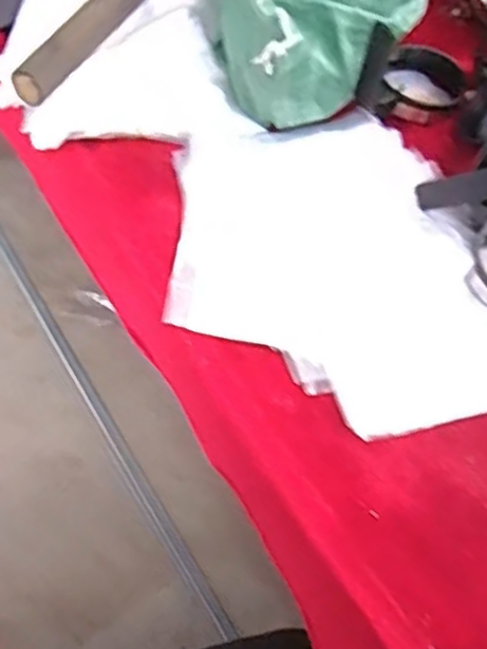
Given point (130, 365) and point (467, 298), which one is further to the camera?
point (130, 365)

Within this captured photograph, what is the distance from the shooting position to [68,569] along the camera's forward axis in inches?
39.10

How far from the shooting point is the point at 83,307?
124.3cm

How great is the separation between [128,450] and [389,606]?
0.804 m

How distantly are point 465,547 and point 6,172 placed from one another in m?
1.282

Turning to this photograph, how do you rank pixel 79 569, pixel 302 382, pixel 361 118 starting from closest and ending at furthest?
pixel 302 382 → pixel 361 118 → pixel 79 569

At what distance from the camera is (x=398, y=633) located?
367 millimetres

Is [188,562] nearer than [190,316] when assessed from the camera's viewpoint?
No

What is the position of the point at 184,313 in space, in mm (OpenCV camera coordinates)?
(-39, -6, 454)

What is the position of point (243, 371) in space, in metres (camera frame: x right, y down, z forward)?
(0.000, 0.030, 0.434)

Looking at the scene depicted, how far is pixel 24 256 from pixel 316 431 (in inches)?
39.46

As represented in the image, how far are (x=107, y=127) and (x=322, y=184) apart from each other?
165 mm

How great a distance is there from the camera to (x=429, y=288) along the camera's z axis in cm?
48.9

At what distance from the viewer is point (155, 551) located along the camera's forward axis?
39.66 inches

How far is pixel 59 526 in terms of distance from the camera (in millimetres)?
1009

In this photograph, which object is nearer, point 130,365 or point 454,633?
point 454,633

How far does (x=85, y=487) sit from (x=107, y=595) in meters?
0.164

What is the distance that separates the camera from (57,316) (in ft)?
4.033

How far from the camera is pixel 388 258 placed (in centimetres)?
49.7

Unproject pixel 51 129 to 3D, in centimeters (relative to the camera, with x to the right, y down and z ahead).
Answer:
(-14.3, -14.4, 51.5)

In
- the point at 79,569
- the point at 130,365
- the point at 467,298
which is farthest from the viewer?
the point at 130,365

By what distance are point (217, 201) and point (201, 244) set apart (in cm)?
3.9

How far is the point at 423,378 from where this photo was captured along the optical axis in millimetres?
452
